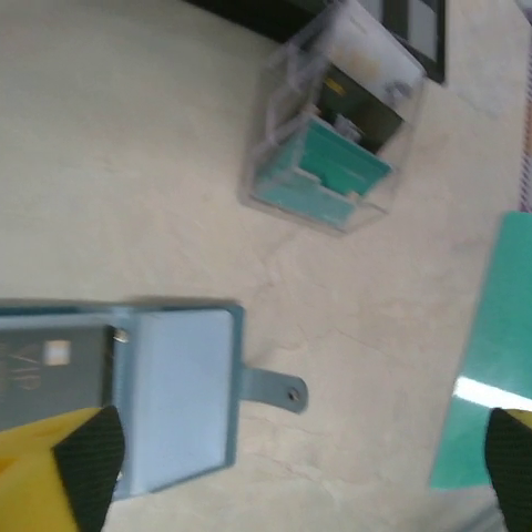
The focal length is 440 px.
to line up with the gripper, the dark card @ x=47, y=371 should go in the frame to the right.
Keeping the gripper fixed, to line up with it the holder @ x=174, y=388 would have to be pushed in this view to the right.
